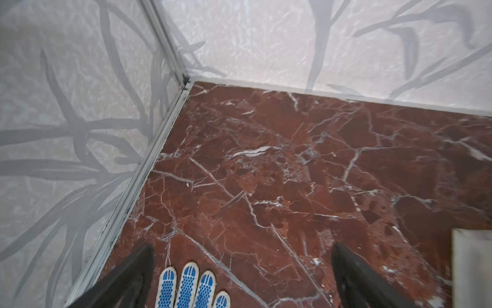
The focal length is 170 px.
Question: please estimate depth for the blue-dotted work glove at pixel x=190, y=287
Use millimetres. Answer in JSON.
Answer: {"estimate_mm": 290}

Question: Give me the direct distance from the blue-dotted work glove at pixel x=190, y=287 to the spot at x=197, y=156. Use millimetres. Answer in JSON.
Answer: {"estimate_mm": 236}

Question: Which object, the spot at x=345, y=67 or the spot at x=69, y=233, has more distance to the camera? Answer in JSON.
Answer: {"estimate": "spot at x=345, y=67"}

